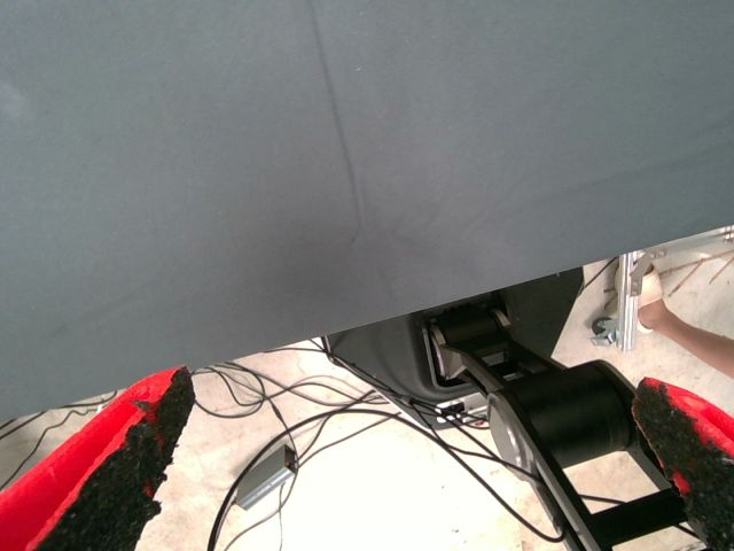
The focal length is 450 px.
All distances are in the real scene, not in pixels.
Input: distance between the point at (280,273) and the point at (582,328)?
Output: 138.6 centimeters
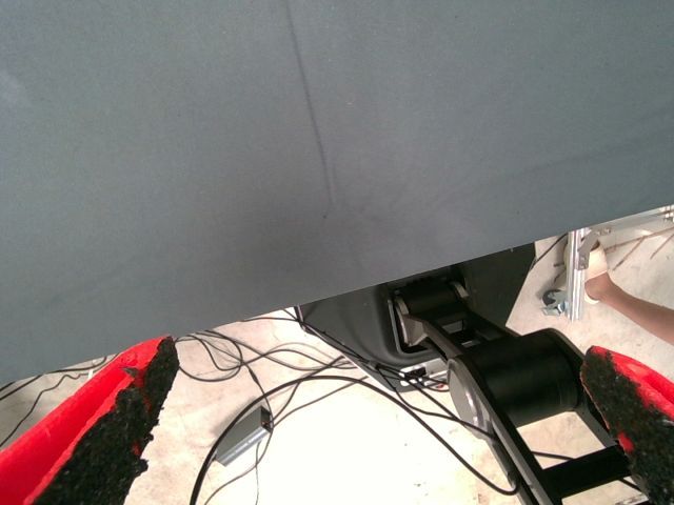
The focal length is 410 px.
Input: distance between the point at (431,173) and the point at (528,470)?
Output: 37.0 centimeters
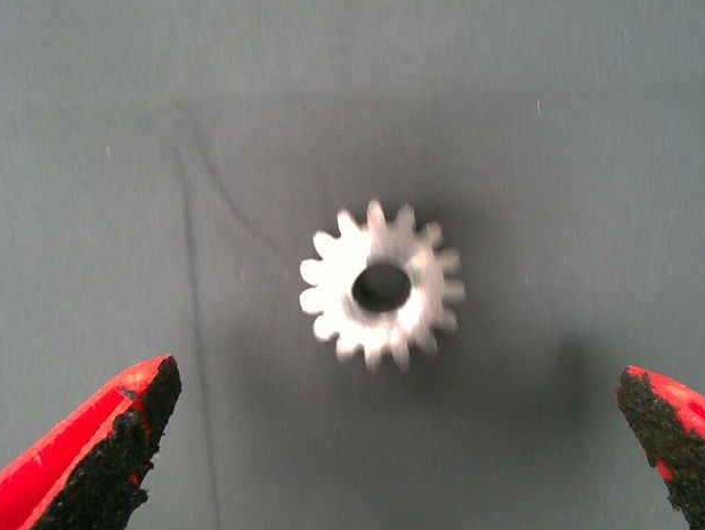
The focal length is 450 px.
Input: distance between the point at (1,354) and the point at (605,340)?
Output: 19.8 centimeters
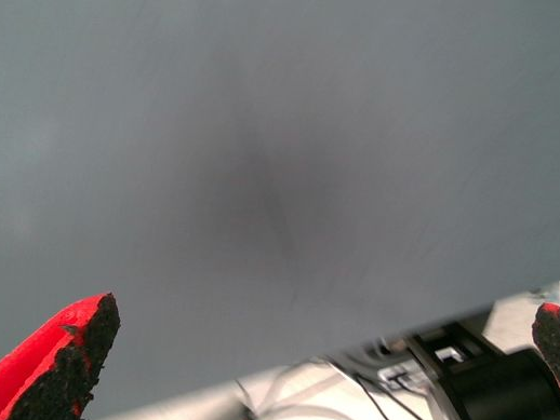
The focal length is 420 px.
Input: distance between the point at (472,45) and the point at (357,79)?
Output: 8.6 centimeters
